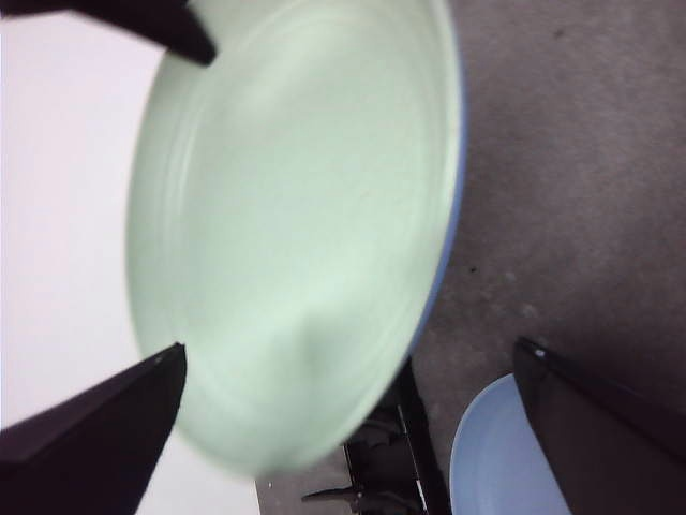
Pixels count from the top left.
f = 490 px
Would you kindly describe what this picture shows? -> A pale green dish with a blue outer edge is seen up close among dark gripper fingers, with a light blue round object below, a grey-brown surface to the right, a white area to the left and some dark items at the bottom.
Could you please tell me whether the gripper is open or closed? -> The gripper appears to be open, with its dark fingers spread apart.
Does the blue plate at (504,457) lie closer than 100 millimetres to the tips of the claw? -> Nope.
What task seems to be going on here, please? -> Possibly handling dishes.
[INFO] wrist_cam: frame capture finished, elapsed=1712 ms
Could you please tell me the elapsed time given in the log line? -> The elapsed time given is 1712 ms.
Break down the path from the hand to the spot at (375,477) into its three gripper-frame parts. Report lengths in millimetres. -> 22 millimetres to the right / 268 millimetres down / 228 millimetres forward.
